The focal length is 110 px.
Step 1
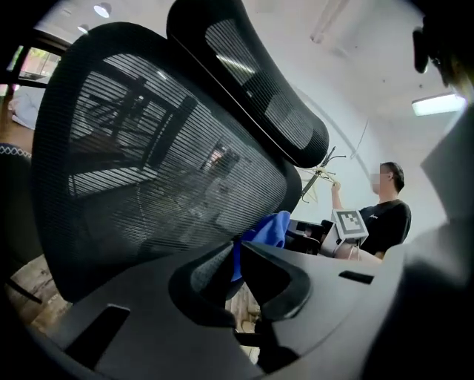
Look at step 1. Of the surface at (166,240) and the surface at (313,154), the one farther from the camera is the surface at (313,154).
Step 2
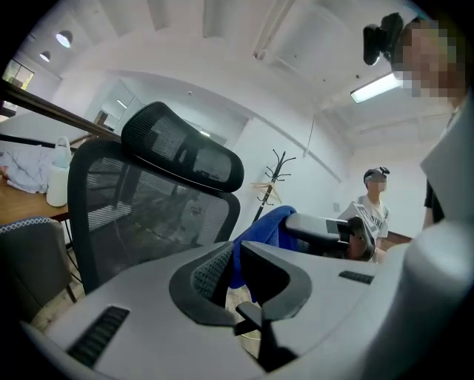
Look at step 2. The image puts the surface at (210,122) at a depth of 308.8cm.
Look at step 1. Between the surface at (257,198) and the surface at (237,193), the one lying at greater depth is the surface at (257,198).
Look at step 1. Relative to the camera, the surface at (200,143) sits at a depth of 13.6cm.
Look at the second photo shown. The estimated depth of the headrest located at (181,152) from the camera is 27.3cm.
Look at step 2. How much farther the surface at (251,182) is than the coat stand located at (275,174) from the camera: 22.0cm.
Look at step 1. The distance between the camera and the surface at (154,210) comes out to 12.4cm.
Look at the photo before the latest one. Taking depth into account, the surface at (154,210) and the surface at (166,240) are 5.4cm apart.
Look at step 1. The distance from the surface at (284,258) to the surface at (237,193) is 14.3cm.
